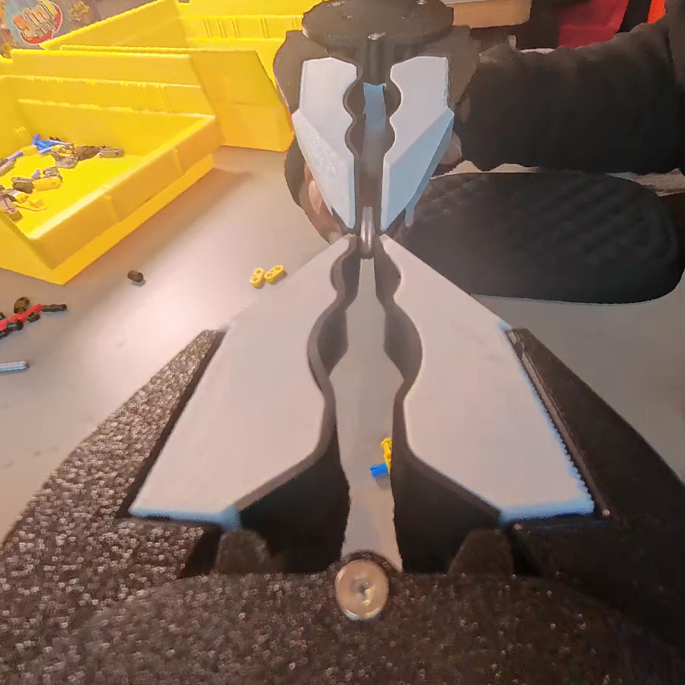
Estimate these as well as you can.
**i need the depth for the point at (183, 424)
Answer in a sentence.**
In this image, the depth of the point at (183, 424) is roughly 8.0 cm.

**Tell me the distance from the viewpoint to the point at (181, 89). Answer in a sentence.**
From the viewpoint of this photo, the point at (181, 89) is 41.9 cm away.

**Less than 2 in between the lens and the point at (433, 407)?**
nope

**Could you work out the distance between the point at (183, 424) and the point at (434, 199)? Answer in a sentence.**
A straight line from the point at (183, 424) to the point at (434, 199) would be 30.3 cm long.

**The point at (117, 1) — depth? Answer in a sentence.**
Relative to the camera, the point at (117, 1) sits at a depth of 72.9 cm.

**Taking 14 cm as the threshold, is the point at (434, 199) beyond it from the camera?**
yep

